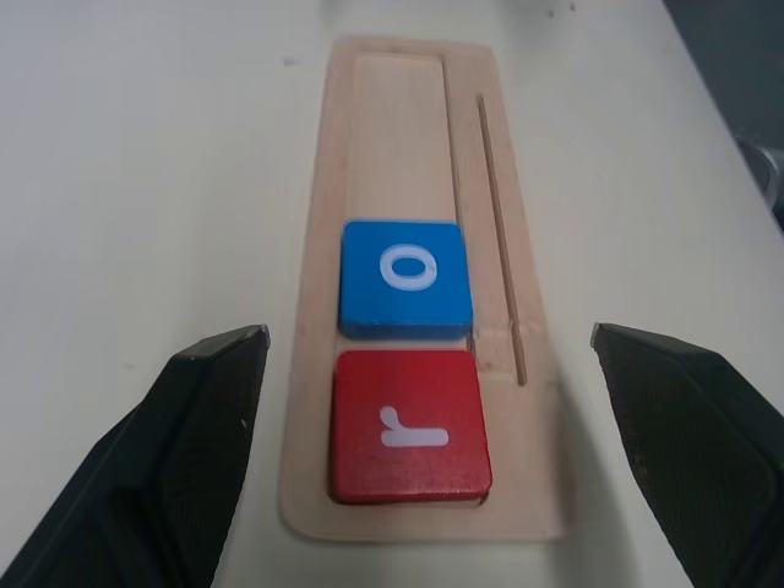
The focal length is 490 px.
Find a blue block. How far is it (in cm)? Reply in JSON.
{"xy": [404, 272], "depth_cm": 12.5}
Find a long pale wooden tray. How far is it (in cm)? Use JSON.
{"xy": [414, 143], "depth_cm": 17.1}
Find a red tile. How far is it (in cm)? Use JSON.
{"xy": [429, 452], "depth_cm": 10.0}
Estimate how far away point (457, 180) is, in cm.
16.1
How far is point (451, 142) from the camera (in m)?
0.173
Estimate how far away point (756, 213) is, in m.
0.166
